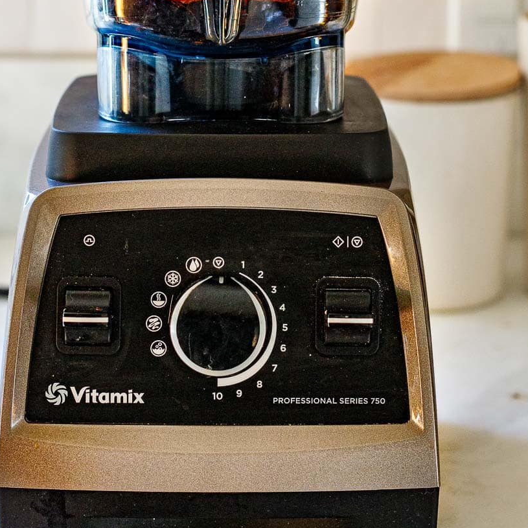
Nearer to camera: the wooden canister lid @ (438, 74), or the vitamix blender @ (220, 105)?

vitamix blender

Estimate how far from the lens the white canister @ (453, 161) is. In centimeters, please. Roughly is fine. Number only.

102

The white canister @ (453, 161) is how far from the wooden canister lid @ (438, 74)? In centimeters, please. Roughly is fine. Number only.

6

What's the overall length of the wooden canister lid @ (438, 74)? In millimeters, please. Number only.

102

